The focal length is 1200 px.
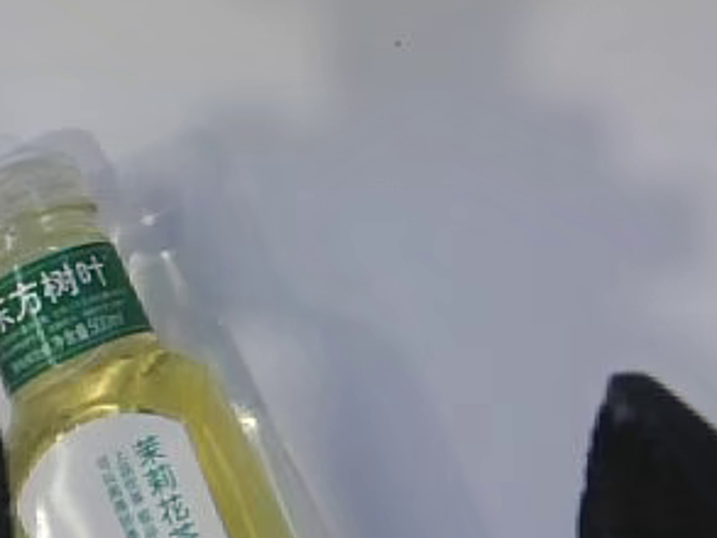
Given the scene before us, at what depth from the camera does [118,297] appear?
0.31 m

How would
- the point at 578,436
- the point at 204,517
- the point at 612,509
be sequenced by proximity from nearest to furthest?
the point at 612,509 < the point at 204,517 < the point at 578,436

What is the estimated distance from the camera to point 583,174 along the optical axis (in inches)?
14.12

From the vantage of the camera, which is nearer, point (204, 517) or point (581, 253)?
point (204, 517)

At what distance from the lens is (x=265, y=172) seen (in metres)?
0.36

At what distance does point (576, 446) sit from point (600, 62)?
4.49 inches

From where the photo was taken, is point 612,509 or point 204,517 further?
point 204,517

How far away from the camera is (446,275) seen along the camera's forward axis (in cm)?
35.4

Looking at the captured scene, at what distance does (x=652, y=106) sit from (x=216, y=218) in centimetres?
13.5

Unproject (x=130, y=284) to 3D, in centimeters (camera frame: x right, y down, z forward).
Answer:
(-6.2, 0.4, 32.4)

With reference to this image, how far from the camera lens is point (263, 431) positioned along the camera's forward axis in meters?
0.35

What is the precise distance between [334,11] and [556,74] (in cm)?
7.1

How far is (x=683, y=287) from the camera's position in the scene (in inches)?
13.89

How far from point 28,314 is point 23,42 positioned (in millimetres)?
107

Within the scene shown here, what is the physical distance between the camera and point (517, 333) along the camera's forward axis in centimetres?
35.1

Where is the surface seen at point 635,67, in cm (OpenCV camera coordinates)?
(8.3, -6.1, 36.4)

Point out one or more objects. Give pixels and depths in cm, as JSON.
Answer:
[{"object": "bottle", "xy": [157, 526], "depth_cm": 28.2}]

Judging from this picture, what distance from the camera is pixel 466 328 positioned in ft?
1.15
